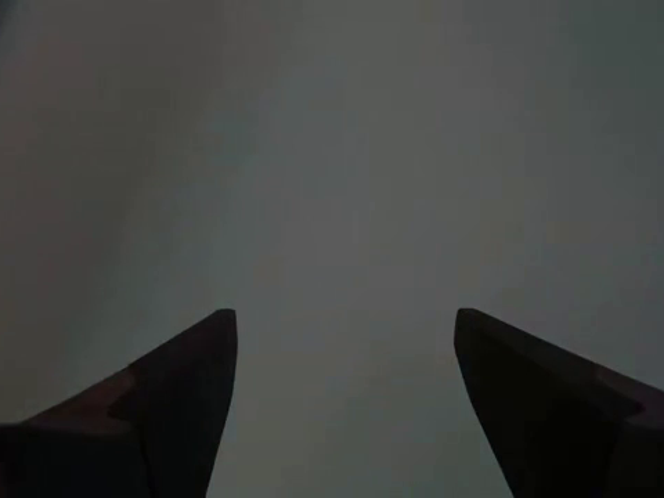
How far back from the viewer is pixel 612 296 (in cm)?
17.1

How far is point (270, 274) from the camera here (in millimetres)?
211

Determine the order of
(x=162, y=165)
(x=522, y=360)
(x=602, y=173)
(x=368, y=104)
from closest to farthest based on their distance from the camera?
(x=522, y=360), (x=602, y=173), (x=368, y=104), (x=162, y=165)

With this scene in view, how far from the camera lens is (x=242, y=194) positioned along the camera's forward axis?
22.4cm

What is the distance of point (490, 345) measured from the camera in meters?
0.09

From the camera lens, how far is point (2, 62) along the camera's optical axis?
30.3 cm

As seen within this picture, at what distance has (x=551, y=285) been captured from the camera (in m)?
0.18

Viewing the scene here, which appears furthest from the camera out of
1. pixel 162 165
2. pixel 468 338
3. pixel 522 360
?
pixel 162 165

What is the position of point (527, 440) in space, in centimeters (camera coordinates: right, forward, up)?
(3.4, 7.9, -3.3)

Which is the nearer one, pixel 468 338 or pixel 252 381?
pixel 468 338

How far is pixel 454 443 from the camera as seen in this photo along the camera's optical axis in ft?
0.57

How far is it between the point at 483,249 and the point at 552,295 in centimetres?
3.1

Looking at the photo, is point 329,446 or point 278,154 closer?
point 329,446

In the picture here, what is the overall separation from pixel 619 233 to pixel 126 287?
22.7 cm

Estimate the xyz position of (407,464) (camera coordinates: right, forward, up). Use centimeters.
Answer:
(2.9, 17.6, -8.5)

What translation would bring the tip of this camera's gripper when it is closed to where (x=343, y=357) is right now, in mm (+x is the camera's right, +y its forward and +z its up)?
(1, 83, -27)

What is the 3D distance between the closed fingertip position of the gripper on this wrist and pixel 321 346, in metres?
0.09

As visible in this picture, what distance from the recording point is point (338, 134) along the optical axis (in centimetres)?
21.7

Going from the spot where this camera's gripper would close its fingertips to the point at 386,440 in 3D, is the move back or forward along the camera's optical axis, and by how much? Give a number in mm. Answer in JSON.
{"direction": "forward", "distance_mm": 71}

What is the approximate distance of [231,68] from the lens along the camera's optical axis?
24.4cm

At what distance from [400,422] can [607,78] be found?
0.536 ft

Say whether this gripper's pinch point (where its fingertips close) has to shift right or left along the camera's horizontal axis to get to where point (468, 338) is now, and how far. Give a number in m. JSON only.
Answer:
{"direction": "right", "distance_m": 0.026}

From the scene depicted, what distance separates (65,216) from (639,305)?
0.29m

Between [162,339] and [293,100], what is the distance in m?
0.14

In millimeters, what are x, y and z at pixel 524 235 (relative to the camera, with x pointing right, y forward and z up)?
(77, 184, 5)

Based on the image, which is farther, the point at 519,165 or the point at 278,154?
the point at 278,154

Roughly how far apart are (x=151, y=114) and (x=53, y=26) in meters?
0.12
